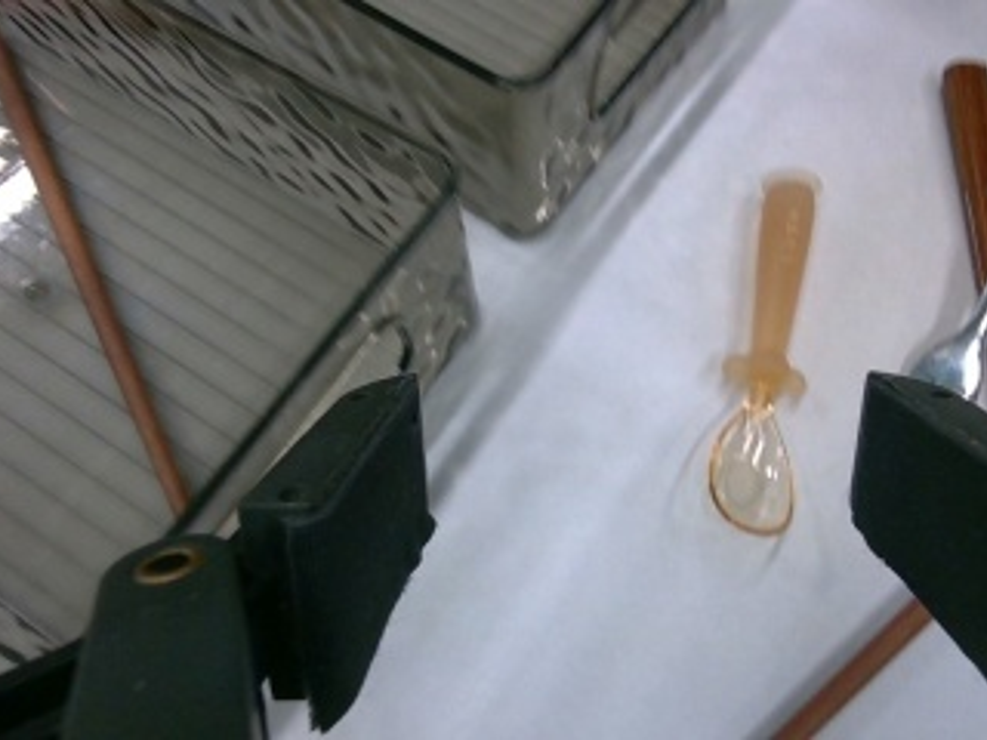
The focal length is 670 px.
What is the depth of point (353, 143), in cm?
17.6
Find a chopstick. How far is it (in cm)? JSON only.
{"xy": [1, 69], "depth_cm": 24.4}
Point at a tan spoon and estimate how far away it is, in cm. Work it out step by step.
Position in the image: (751, 479)
Endpoints: (748, 527), (778, 180)
Apparent size = sqrt((778 - 748)^2 + (527 - 180)^2) = 348 px
True size: about 12.1 cm
Depth = focal length * true size / apparent size = 670 * 12.1 / 348 = 23.3 cm
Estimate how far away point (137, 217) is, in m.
0.232
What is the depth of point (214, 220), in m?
0.234
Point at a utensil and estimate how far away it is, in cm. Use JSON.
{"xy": [948, 365], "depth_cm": 22.9}
